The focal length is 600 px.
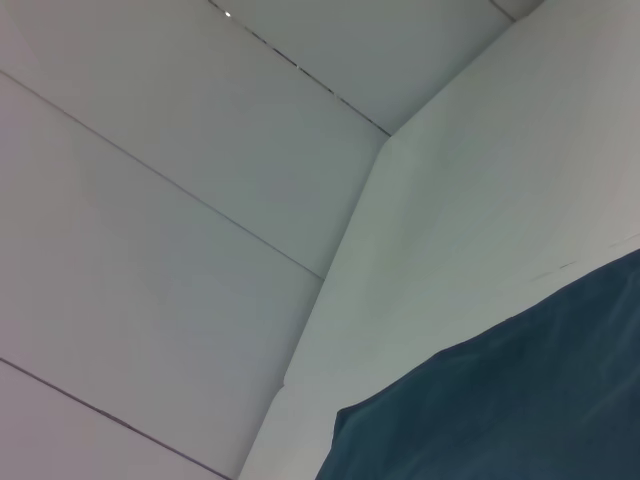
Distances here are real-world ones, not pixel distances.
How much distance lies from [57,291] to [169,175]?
0.263m

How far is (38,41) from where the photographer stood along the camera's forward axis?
1014 mm

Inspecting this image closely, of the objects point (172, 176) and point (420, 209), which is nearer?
point (420, 209)

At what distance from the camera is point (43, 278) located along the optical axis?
892 mm

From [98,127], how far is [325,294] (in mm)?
467

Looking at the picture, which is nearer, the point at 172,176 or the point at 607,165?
the point at 607,165

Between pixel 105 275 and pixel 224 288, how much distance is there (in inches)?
7.29

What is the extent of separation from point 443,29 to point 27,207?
72.0 cm

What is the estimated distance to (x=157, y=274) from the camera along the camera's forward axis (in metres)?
0.964

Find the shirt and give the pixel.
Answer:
(520, 401)

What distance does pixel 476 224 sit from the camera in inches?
26.94

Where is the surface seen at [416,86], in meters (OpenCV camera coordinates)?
(0.170, -0.294, 1.142)

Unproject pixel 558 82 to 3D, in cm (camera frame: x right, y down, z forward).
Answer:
(26.9, -18.6, 70.8)

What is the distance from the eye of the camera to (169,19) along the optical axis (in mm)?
1132

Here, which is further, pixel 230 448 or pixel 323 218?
pixel 323 218

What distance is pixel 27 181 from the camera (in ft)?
3.049

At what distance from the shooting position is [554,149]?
2.057 ft

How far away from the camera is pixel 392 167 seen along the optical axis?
109.8cm
